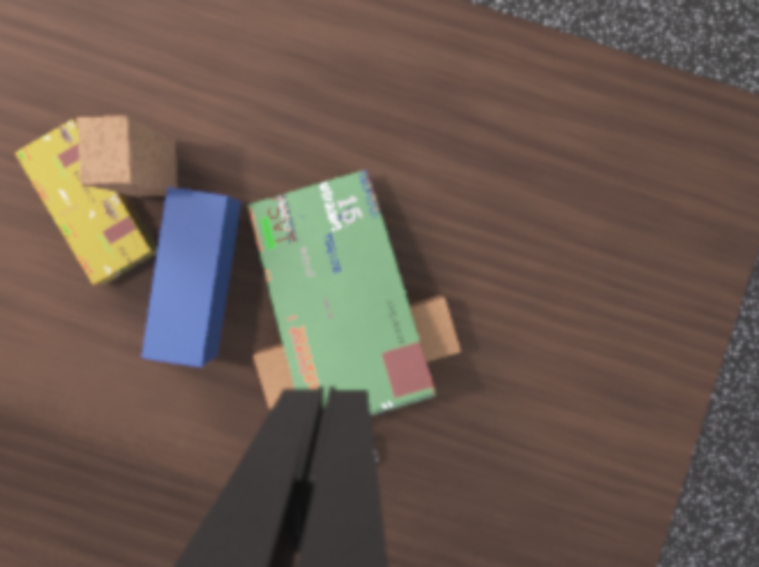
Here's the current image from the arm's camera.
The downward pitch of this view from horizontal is 87 deg.
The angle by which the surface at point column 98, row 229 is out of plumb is 90 deg.
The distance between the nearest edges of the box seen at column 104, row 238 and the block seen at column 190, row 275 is 1.2 centimetres.
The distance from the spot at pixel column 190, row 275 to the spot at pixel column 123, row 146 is 8.8 centimetres.
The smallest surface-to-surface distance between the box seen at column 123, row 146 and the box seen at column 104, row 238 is 0.5 centimetres.
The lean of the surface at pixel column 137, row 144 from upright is 2 deg.
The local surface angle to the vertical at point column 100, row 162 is 90 deg.
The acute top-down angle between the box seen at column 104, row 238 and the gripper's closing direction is 58 deg.
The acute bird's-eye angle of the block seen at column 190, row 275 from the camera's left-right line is 81 deg.
